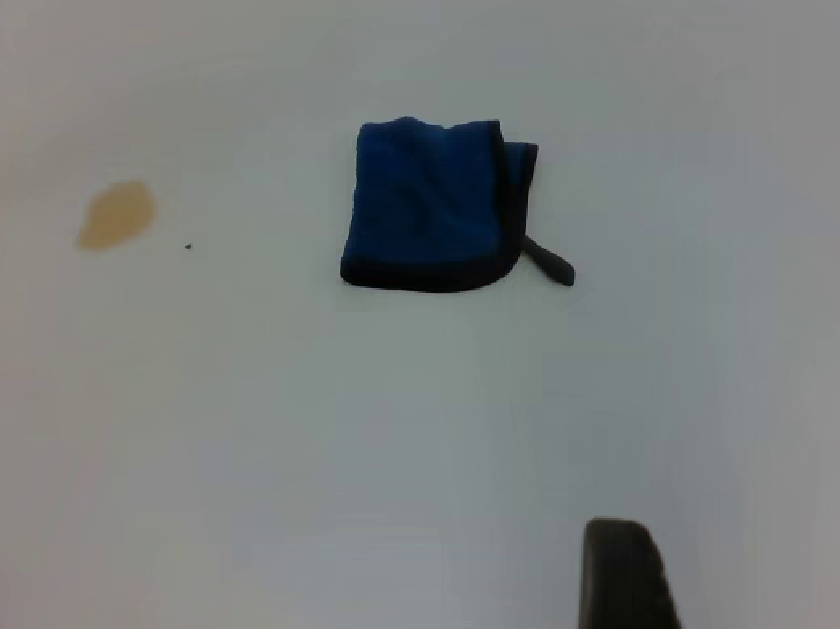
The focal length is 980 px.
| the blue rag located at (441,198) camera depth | 59 cm |
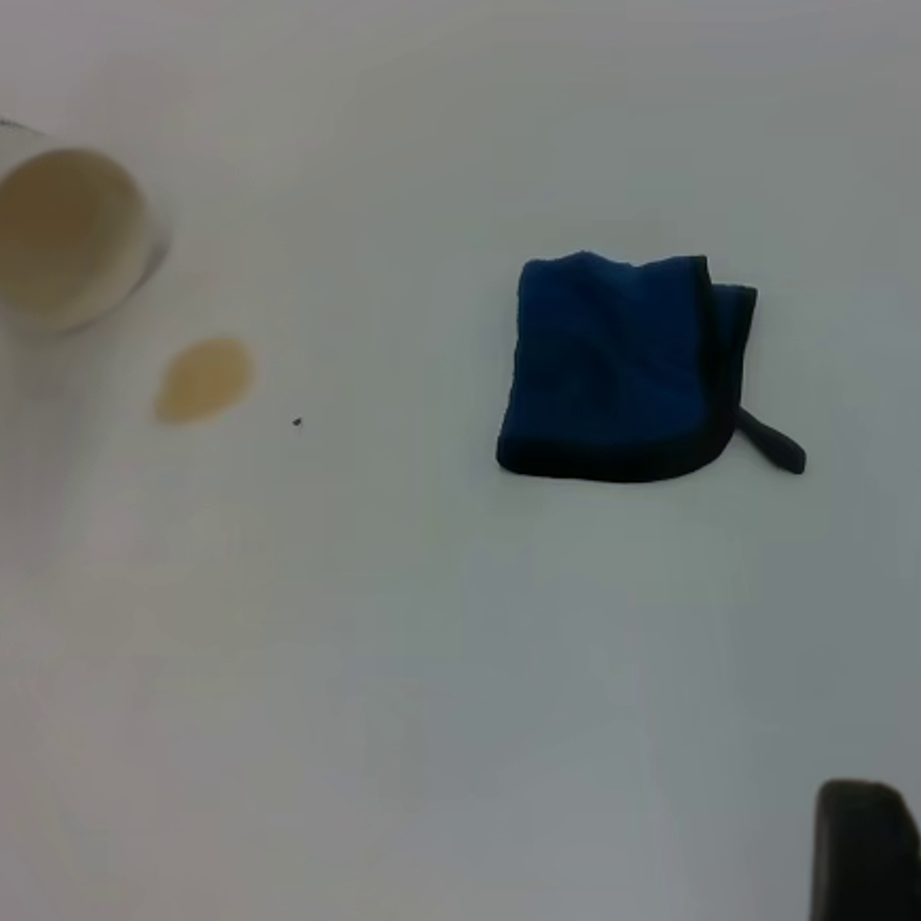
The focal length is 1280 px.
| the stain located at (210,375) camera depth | 62 cm |
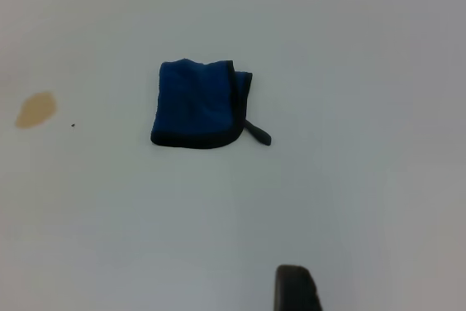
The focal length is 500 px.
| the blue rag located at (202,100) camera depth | 59 cm |
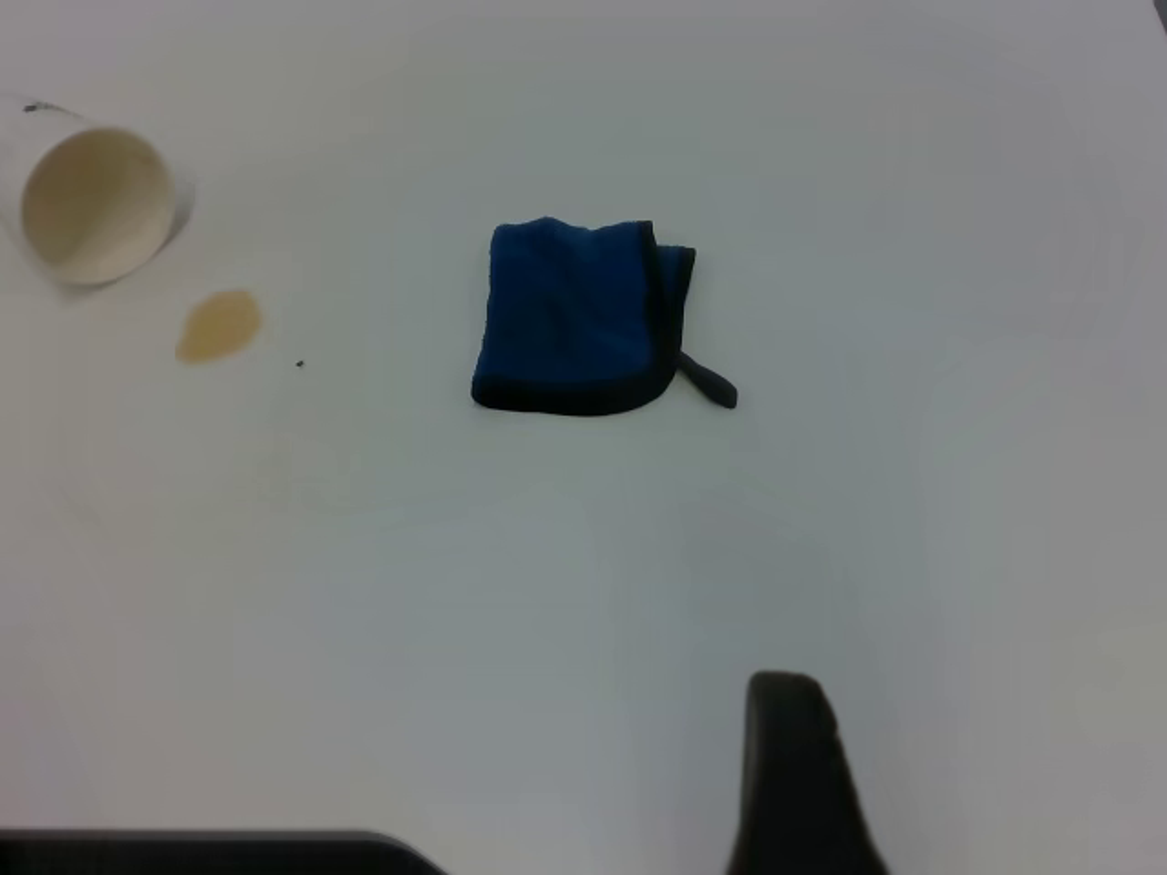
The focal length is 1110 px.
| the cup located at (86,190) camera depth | 62 cm |
